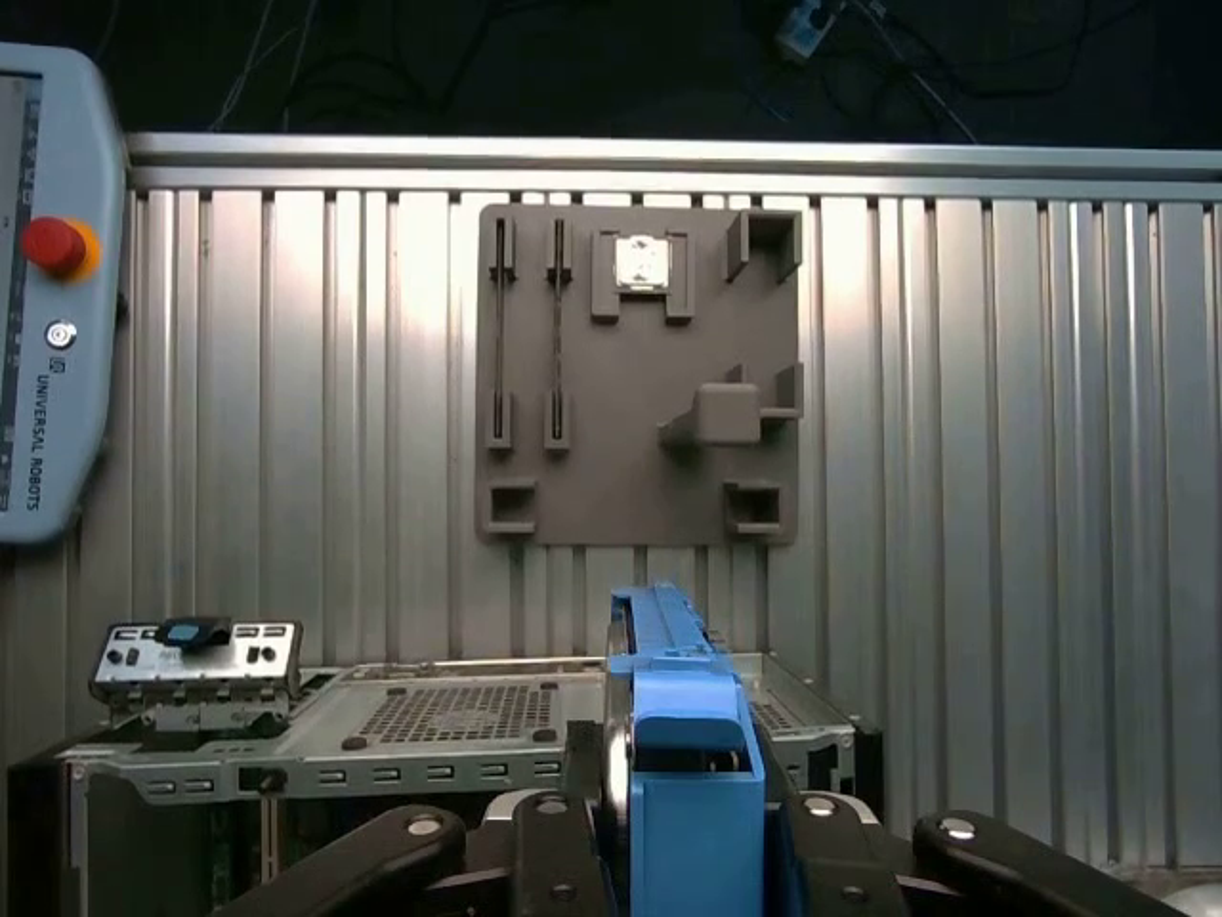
Does a 40 centimetres opening suffice to grasp the grey holder plate at 640,373 across its width? yes
Checking: how far is the grey holder plate at 640,373 from the teach pendant at 46,285? Answer in a sentence. The 3D distance between the grey holder plate at 640,373 and the teach pendant at 46,285 comes to 35.8 centimetres.
Tell me the distance from the viewpoint to the grey holder plate at 640,373. Answer in a sentence. The grey holder plate at 640,373 is at a depth of 48.5 centimetres.
Identify whichever of the disk at 678,736 and the teach pendant at 46,285 lies farther from the camera. Answer in a sentence. Comparing the teach pendant at 46,285 and the disk at 678,736, the more distant object is the teach pendant.
